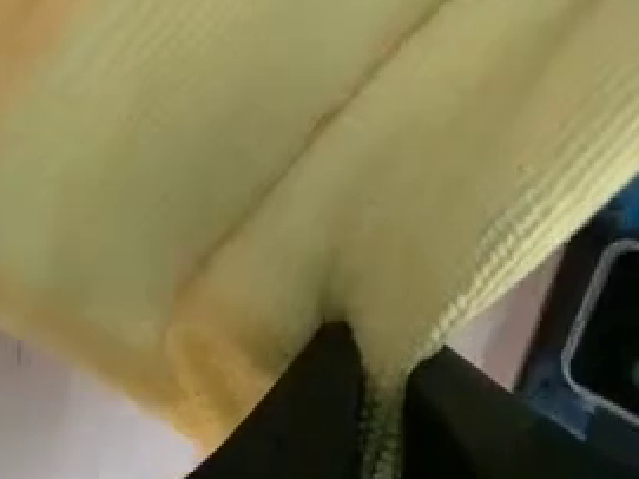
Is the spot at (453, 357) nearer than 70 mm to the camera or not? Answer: No
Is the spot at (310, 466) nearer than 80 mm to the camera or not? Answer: Yes
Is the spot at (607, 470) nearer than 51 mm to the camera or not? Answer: No
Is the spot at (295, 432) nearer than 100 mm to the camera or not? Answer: Yes
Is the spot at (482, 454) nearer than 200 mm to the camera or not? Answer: Yes
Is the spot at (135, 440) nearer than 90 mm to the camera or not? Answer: No
